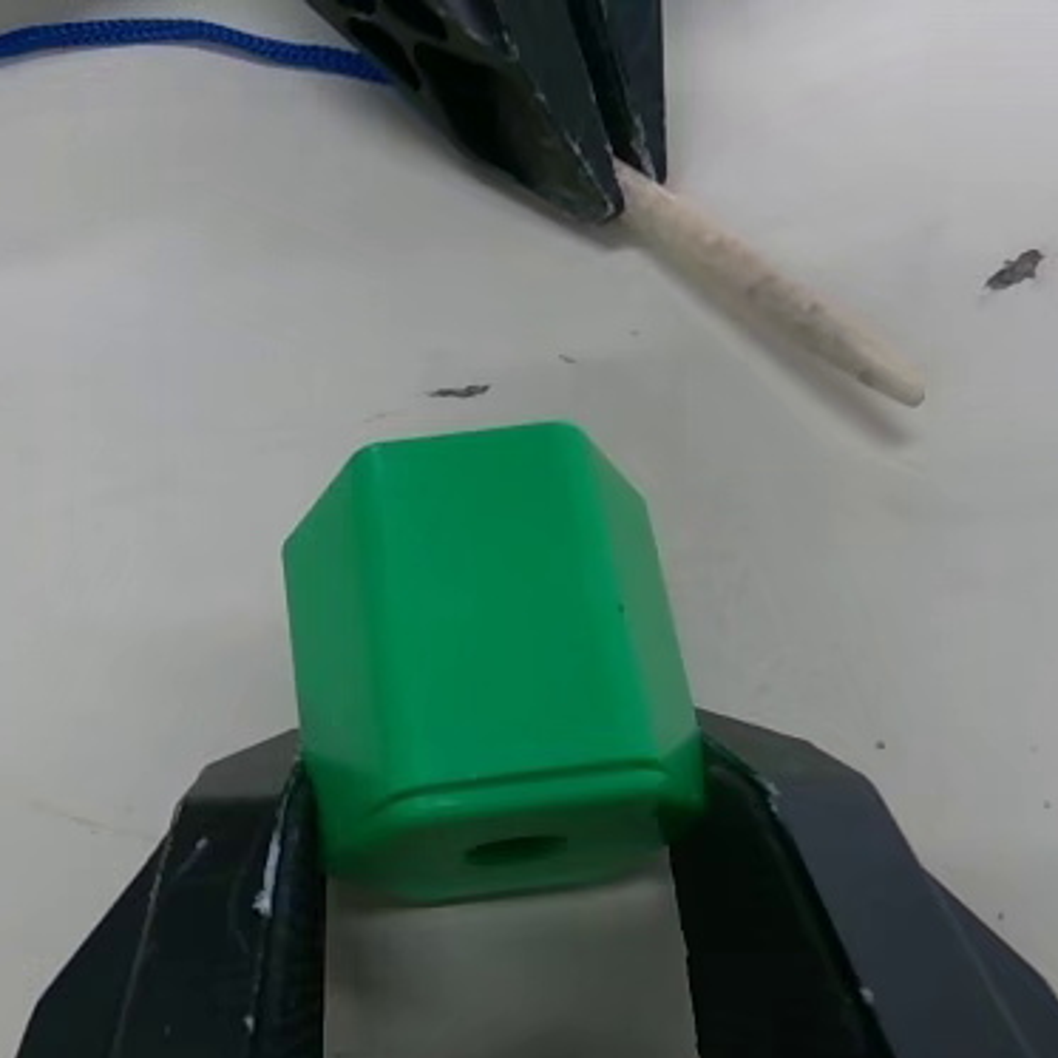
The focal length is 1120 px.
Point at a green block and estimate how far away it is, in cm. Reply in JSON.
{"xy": [494, 710], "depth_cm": 7.7}
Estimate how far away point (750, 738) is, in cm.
8.5
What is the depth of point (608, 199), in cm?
12.0
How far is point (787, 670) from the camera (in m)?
0.106
